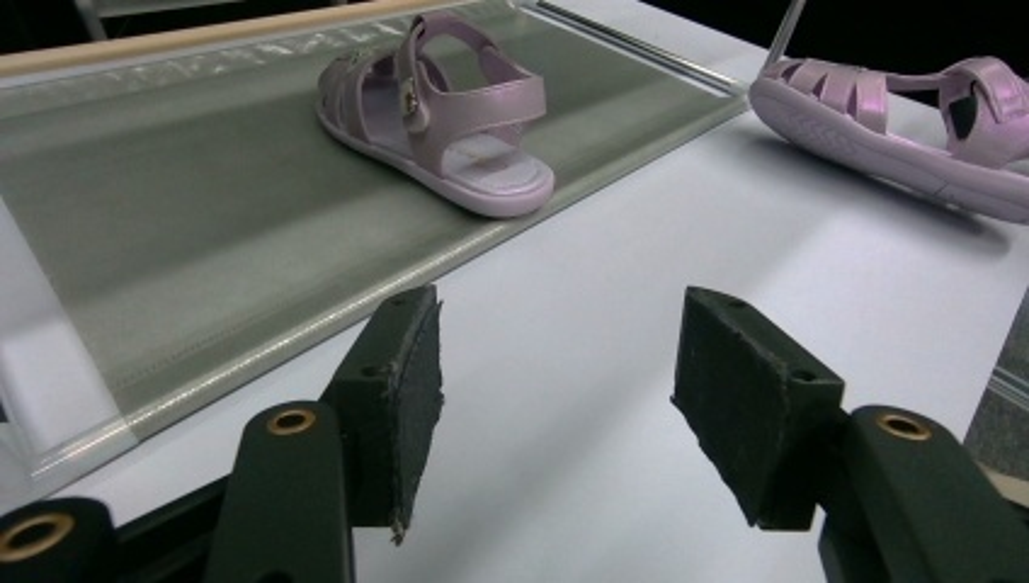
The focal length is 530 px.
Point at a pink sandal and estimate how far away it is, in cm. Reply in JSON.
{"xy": [440, 132], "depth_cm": 24.0}
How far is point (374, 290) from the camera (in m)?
0.223
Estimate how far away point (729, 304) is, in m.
0.094
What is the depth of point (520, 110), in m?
0.234
